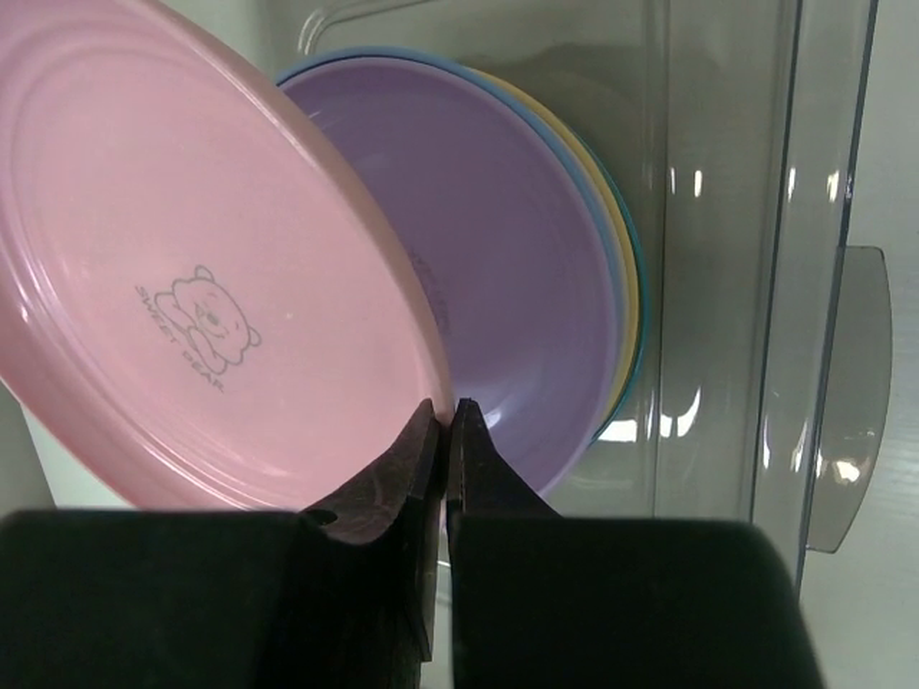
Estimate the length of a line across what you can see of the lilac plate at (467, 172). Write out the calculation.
Physical size ≈ 15.4 cm
Edges: (387, 50), (599, 422)
Size in pixels = √((599 − 387)² + (422 − 50)²) = 428 px
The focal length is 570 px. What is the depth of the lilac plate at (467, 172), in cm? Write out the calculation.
Depth = focal length × physical size ÷ size in pixels = 570 × 15.4 ÷ 428 = 20.5 cm
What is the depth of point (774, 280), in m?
0.227
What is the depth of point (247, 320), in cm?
16.5
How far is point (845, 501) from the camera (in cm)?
24.0
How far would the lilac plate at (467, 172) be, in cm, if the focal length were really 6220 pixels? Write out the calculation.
Depth = focal length × physical size ÷ size in pixels = 6220 × 15.4 ÷ 428 = 223.8 cm
